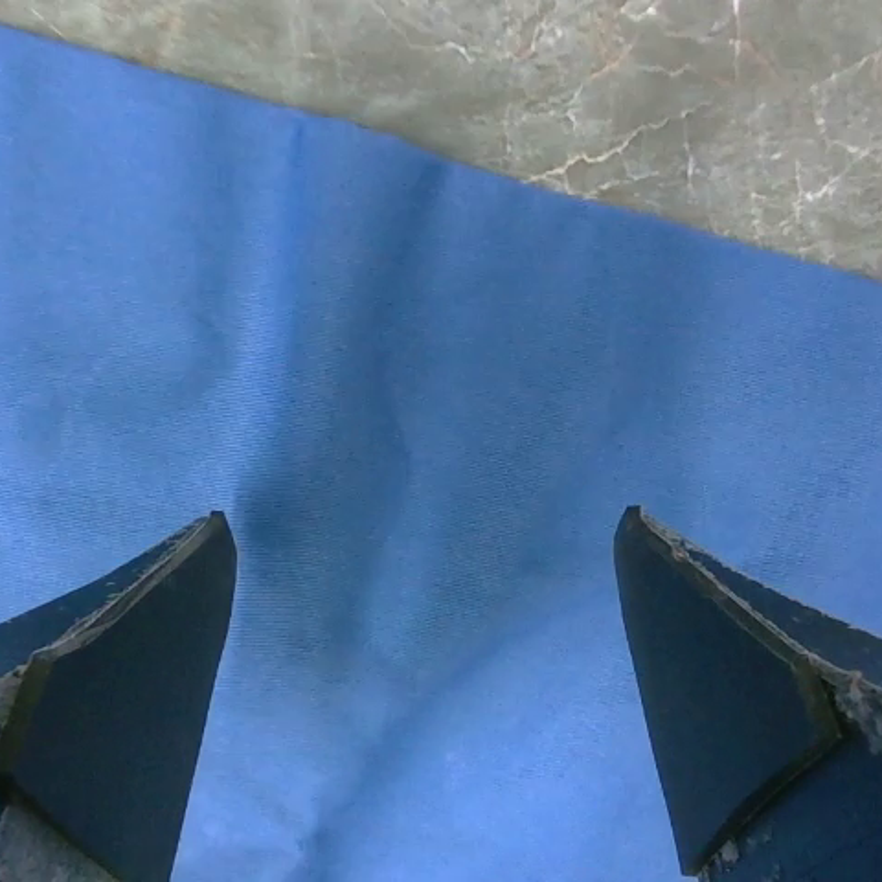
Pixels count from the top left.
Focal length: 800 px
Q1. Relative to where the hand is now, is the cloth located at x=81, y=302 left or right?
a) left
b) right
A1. a

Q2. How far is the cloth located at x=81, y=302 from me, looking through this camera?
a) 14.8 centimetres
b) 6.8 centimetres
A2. a

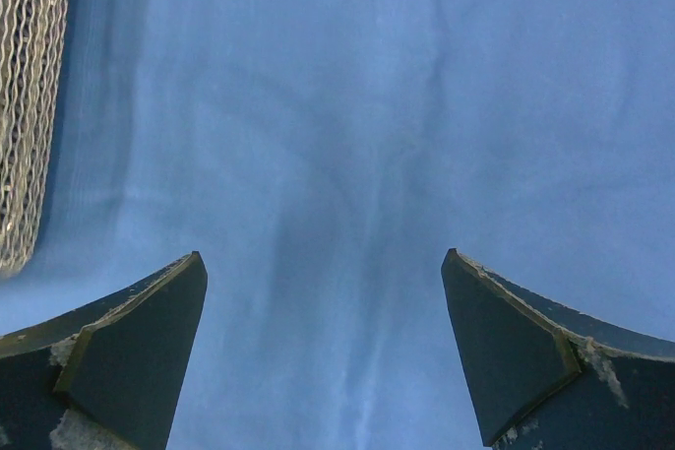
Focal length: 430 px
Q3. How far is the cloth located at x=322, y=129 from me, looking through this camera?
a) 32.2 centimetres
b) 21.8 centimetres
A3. b

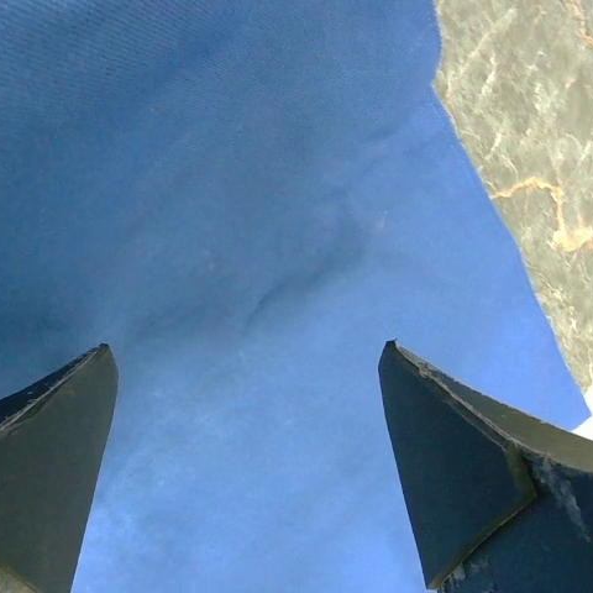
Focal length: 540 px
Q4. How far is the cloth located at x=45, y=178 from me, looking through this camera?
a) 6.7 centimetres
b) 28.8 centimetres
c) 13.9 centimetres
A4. c

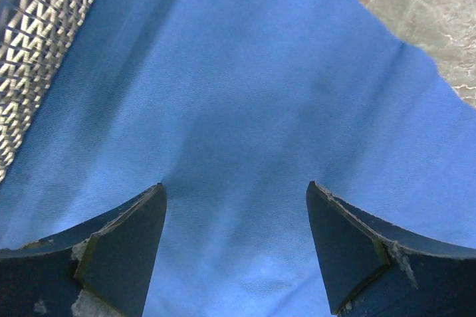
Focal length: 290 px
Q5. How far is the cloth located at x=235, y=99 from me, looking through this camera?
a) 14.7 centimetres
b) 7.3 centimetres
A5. a

